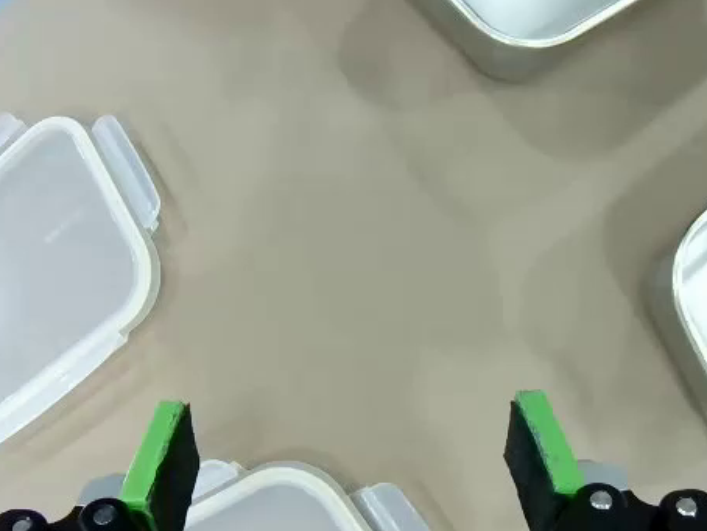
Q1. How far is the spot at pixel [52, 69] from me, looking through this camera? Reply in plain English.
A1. The spot at pixel [52, 69] lies at roughly 28.6cm from the camera.

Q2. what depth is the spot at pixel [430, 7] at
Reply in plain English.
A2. The camera is separated from the spot at pixel [430, 7] by 24.9cm.

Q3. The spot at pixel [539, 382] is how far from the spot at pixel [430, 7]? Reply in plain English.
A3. The segment joining the spot at pixel [430, 7] and the spot at pixel [539, 382] has a length of 18.2cm.

